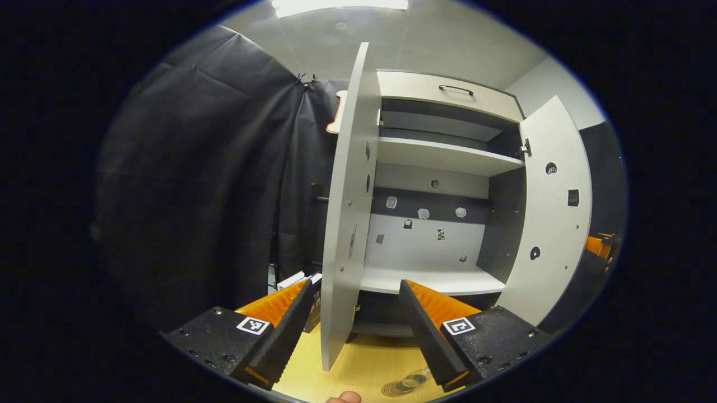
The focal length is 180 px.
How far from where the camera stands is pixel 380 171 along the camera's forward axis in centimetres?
71.8

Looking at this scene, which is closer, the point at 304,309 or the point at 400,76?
the point at 304,309

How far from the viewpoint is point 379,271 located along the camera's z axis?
0.556 m

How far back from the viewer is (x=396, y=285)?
43.9 cm

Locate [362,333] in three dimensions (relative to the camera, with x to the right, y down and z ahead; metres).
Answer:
(0.013, 0.436, 0.399)

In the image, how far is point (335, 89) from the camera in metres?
0.778

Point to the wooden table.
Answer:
(370, 364)

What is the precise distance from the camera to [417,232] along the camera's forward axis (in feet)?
2.204

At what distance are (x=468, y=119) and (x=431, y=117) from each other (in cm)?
13.6

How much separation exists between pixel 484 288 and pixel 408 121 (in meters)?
0.713

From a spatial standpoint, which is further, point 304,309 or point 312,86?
point 312,86

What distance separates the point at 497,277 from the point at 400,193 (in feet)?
1.721

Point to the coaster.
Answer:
(395, 388)

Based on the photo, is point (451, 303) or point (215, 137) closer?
point (451, 303)

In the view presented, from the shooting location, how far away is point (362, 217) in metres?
0.321

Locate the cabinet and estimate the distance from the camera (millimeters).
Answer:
(442, 168), 640 millimeters

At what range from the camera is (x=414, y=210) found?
678mm

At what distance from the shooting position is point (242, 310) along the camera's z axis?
73mm

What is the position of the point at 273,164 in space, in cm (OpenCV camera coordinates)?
(-37.5, -20.2, 71.1)

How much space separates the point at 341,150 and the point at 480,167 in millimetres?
573
